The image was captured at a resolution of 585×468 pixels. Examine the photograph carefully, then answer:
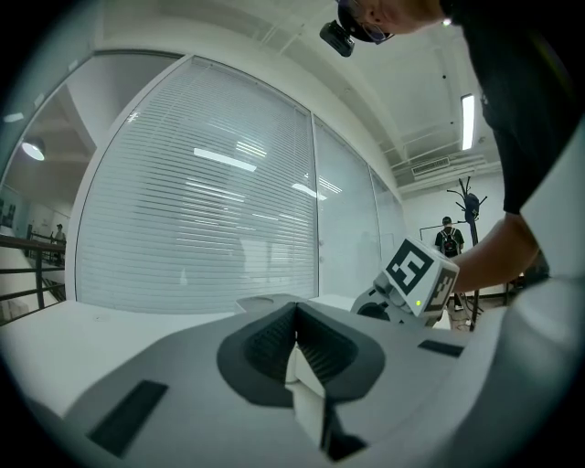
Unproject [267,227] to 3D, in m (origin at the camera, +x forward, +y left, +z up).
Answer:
(0.636, 0.117, 0.032)

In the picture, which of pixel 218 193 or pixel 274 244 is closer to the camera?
pixel 218 193

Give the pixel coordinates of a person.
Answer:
(448, 240)

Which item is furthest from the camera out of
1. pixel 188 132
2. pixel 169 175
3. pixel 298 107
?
pixel 298 107

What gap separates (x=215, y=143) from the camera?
0.519 metres

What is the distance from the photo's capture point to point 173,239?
39.5cm

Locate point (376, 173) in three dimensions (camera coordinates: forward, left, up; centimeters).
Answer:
(176.1, -123.8, 90.3)

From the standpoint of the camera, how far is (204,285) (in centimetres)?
44.0

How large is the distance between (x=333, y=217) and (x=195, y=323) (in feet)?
3.033

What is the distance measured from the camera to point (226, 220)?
52.5cm

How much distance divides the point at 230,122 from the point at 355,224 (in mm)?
1134

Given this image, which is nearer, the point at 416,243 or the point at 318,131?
the point at 416,243

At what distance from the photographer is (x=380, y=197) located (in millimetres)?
1722

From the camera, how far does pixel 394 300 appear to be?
14.9cm

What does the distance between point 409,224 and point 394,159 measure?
1.546 metres

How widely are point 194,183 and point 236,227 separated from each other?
24.7cm

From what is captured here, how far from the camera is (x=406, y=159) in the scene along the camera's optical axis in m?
2.300

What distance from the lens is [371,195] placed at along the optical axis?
1484 mm
